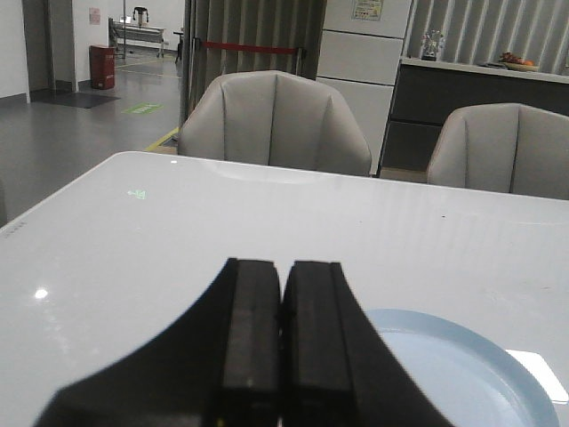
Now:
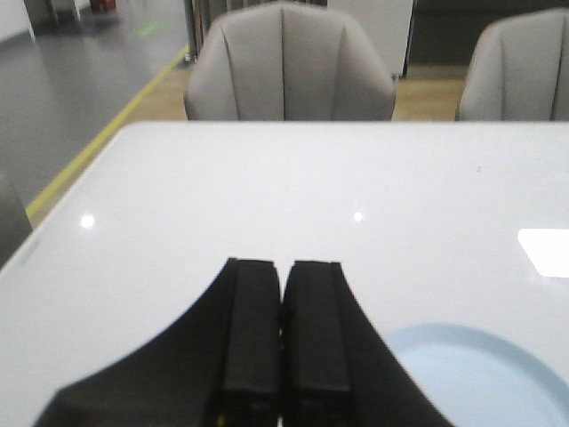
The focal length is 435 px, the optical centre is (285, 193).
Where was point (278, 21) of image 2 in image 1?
[272, 85]
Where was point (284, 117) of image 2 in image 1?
hidden
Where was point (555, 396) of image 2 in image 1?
[511, 374]
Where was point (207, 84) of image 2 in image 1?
[201, 130]
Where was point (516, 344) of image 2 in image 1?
[475, 332]
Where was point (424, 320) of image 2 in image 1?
[391, 310]
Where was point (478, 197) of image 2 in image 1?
[443, 233]
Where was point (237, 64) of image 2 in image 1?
[231, 119]
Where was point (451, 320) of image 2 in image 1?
[416, 312]
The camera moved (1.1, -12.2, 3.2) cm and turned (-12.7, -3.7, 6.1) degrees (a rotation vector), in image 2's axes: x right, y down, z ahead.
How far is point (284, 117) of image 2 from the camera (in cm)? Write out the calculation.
Match in image 1: hidden, so can't triangulate
Depth by eye ≈ 113.9 cm
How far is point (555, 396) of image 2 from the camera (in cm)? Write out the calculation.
Match in image 1: (511, 374)
Lens distortion: small
Without the rotation = (511, 374) rotated by (12.7, 3.7, -6.1) degrees = (546, 248)
Disparity in y = 248 - 396 = -148 px
Pixels from centre = 248 - 193 = 55 px
Depth = (focal length × move down - pixels from centre × move ahead) / disparity = (435 × (-12.2) - 55 × 3.2) / (-148) = (-5307 - 176) / (-148) = -5483 / (-148) = 37.0 cm
